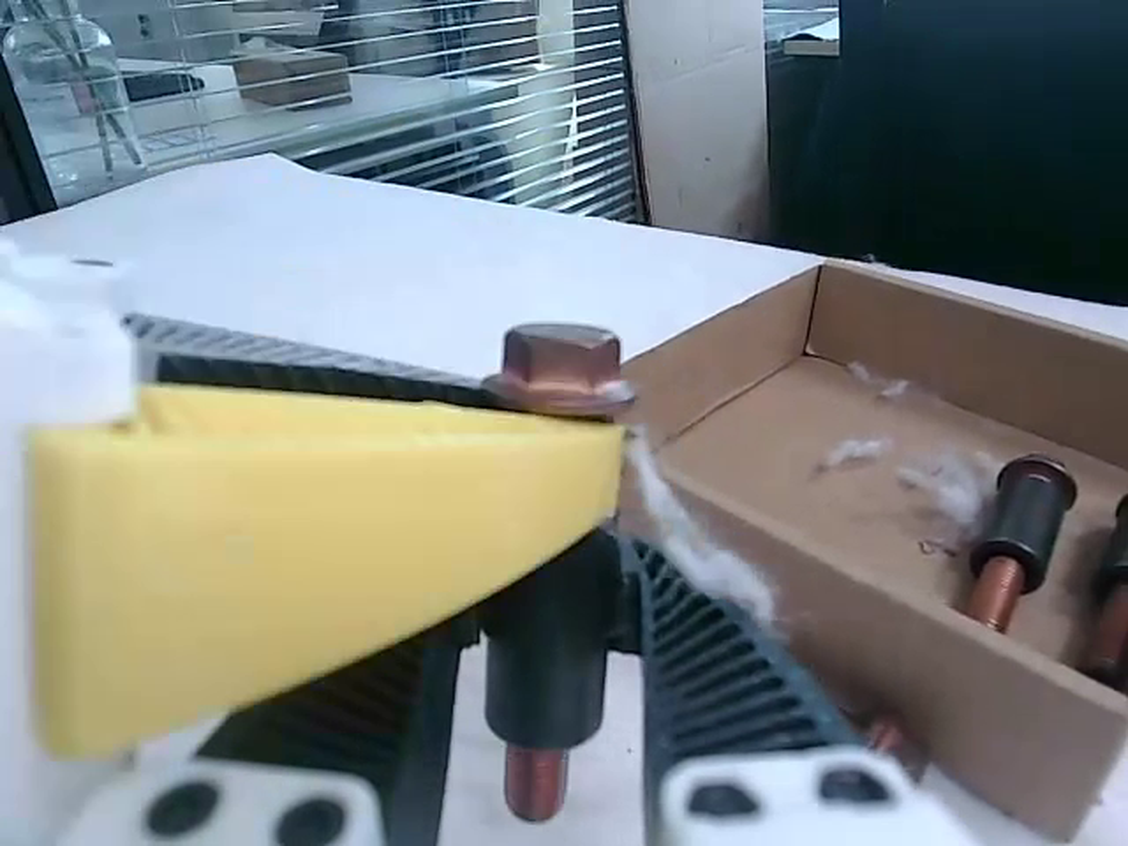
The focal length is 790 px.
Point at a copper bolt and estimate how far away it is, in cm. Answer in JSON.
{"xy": [561, 369], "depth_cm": 11.5}
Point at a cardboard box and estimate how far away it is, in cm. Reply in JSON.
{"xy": [741, 353], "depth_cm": 31.9}
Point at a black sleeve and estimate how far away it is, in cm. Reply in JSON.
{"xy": [549, 661], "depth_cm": 11.9}
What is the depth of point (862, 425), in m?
0.302
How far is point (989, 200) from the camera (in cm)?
56.5
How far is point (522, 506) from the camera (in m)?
0.096
